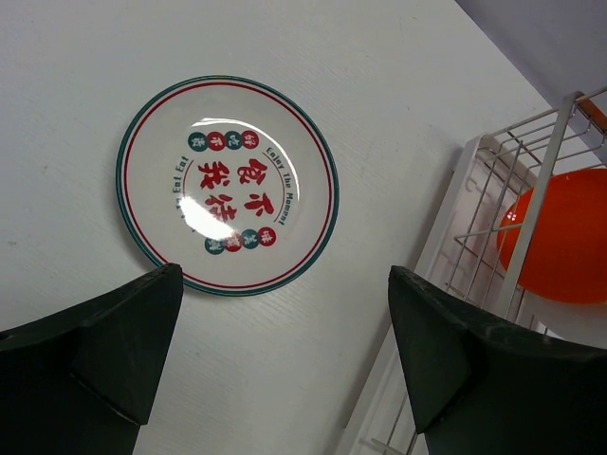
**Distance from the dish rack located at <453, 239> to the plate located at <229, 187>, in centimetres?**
Around 27.1 cm, point to point.

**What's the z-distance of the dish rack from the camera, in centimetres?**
Depth: 44.0 cm.

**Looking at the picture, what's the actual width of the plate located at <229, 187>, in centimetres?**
I'd put it at 20.1 cm.

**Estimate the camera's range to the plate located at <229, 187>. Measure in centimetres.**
About 34.4 cm from the camera.

